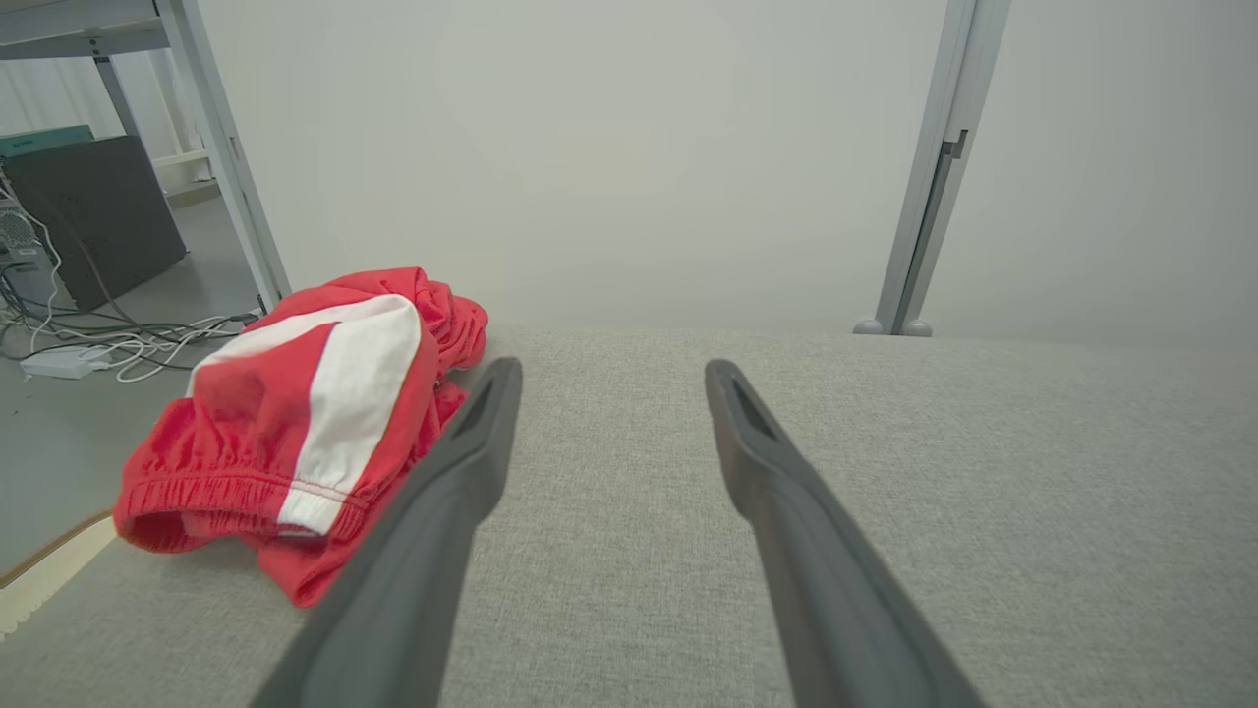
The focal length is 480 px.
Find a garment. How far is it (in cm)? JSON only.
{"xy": [304, 413], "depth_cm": 19.1}
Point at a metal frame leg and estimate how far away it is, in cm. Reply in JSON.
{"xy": [222, 147], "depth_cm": 72.6}
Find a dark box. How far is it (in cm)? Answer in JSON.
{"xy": [94, 217], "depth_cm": 137.2}
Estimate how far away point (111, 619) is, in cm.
20.7
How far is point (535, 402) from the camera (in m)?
0.33
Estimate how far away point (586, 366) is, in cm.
38.0
